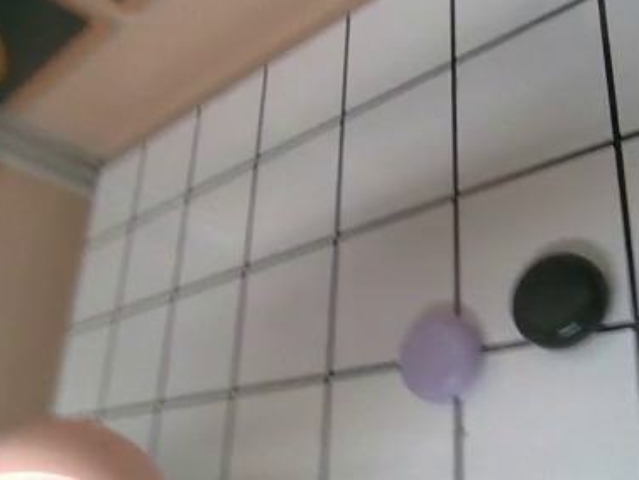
**Give me the direct distance from the lilac round case at pixel [442, 354] to the black round case at pixel [560, 300]. Use cm. Just the number.**
7.1

**Depth of the lilac round case at pixel [442, 354] from the viewer in cm? Just the number.**
35.3

**camera to the black round case at pixel [560, 300] distance pls
Use cm. Just the number.**
31.5

**I need to know: is point [173, 168] over 40 centimetres from the camera?**
yes

